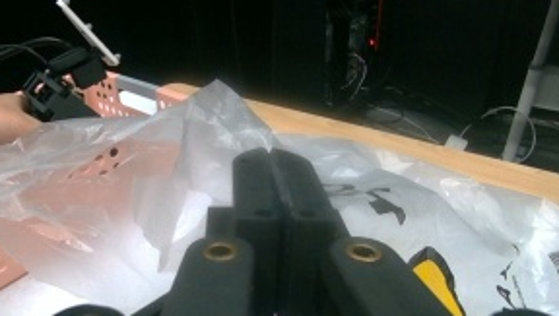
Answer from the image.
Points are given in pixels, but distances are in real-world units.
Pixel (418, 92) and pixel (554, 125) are 0.54 metres apart.
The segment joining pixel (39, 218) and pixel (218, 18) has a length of 1.50 metres.
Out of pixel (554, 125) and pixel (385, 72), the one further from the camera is pixel (385, 72).
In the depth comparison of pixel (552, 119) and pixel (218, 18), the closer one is pixel (218, 18).
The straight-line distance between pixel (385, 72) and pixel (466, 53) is 0.45 metres.
